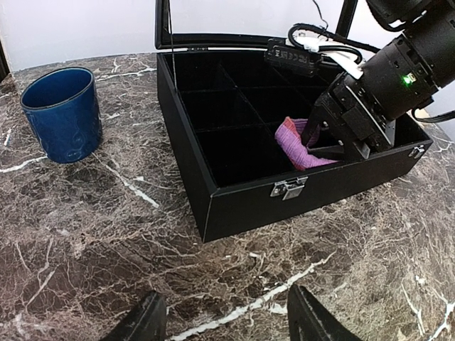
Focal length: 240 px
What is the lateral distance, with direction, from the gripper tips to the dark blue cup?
left by 0.147 metres
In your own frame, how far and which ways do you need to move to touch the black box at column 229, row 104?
right by 0.007 metres, then up by 0.042 metres, then forward by 0.245 metres
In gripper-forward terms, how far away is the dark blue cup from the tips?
0.147 metres
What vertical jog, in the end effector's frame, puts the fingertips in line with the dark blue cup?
up by 0.066 metres
